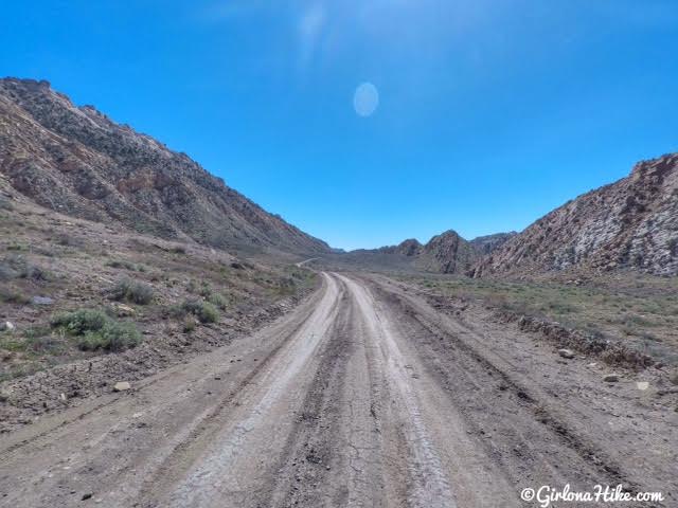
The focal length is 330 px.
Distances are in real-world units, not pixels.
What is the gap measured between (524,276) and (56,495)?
162 feet

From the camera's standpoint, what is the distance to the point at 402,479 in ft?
12.6

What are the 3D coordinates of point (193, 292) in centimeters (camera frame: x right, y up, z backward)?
(-647, -172, -1473)

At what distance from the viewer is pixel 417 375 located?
761 cm

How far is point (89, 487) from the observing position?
143 inches

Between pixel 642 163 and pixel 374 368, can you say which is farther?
pixel 642 163

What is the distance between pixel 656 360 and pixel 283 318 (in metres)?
12.5

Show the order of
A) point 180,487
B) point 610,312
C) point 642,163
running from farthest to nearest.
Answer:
1. point 642,163
2. point 610,312
3. point 180,487

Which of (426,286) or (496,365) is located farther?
(426,286)

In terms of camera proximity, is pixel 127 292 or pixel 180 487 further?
pixel 127 292

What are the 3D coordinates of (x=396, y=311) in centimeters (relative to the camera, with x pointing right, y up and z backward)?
(296, -296, -1697)

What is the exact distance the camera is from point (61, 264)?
43.2 feet

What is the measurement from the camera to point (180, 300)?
1312 centimetres

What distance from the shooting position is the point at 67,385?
20.1 ft

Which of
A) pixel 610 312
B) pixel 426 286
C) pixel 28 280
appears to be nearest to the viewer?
pixel 28 280

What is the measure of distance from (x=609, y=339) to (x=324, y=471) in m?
9.46

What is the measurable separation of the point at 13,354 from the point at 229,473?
237 inches

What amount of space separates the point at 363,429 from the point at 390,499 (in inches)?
60.4

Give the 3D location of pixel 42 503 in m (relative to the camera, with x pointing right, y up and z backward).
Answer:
(-3.03, -2.56, -3.40)

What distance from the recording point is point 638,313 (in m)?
13.9

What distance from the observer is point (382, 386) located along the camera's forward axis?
6832 mm

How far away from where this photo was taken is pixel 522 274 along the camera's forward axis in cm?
4597

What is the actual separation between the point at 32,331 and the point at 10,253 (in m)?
8.20
